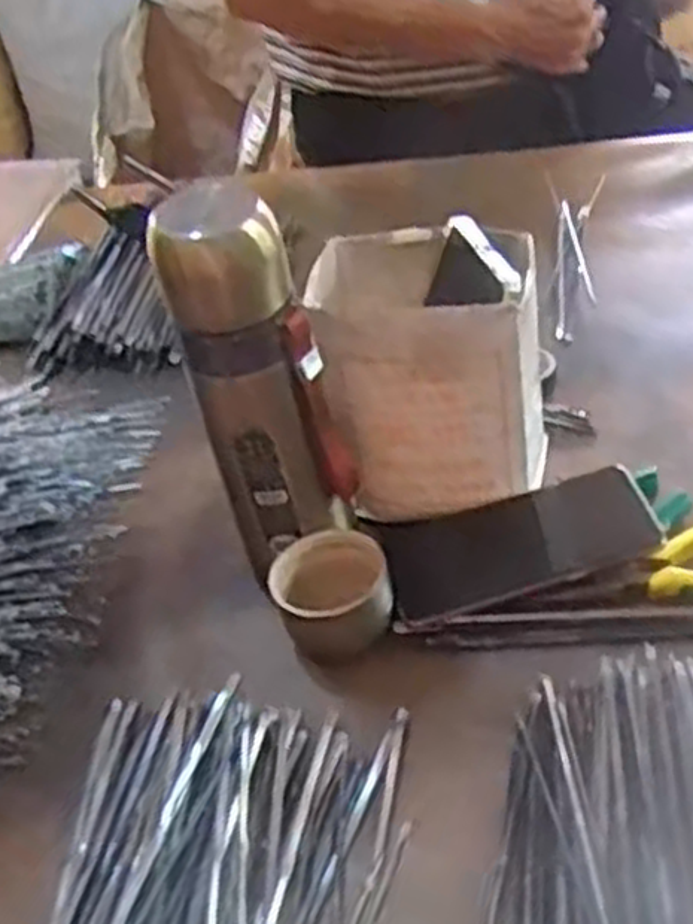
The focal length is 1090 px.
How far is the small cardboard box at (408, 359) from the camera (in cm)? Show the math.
Opposite edges: (419, 226), (419, 519)
Actual size ≈ 17.4 cm
Size in the image = 519 − 226 = 293 px
Distance from the camera = focal length × actual size ÷ size in the image = 1090 × 17.4 ÷ 293 = 64.7 cm
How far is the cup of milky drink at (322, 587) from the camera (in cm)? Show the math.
Opposite edges: (330, 529), (330, 662)
Actual size ≈ 7.4 cm
Size in the image = 662 − 529 = 133 px
Distance from the camera = focal length × actual size ÷ size in the image = 1090 × 7.4 ÷ 133 = 60.6 cm
